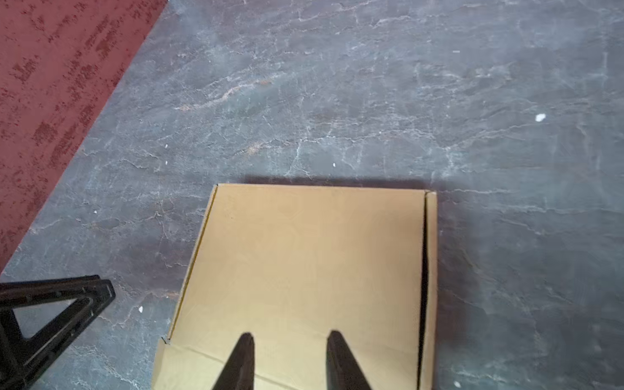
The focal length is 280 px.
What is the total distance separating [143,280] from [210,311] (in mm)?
145

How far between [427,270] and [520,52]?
0.216 metres

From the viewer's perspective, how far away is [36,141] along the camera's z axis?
0.480m

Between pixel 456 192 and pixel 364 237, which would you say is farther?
pixel 456 192

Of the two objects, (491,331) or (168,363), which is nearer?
(491,331)

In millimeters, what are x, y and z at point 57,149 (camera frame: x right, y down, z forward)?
(-503, -83, 512)

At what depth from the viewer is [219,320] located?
22.7cm

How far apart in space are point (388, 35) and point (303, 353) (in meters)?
0.321

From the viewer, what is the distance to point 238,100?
0.383 metres

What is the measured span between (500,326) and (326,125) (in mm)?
221

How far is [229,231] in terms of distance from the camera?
0.846 feet

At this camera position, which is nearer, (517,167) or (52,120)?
(517,167)

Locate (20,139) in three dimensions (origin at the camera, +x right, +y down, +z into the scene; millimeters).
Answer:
(-527, -93, 460)

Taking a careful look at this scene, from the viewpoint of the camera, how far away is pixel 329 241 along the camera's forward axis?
0.224m

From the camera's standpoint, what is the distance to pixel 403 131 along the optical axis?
282mm

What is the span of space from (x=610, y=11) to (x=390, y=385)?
0.335m

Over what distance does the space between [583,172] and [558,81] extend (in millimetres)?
79

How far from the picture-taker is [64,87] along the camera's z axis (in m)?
0.503

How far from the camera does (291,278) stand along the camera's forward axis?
0.727 feet

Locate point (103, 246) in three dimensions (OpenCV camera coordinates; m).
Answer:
(-0.287, 0.067, 0.367)

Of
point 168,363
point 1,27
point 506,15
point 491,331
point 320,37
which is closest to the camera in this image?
point 491,331

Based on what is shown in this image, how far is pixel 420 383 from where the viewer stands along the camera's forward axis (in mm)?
175

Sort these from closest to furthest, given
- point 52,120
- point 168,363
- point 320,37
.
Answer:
point 168,363, point 320,37, point 52,120
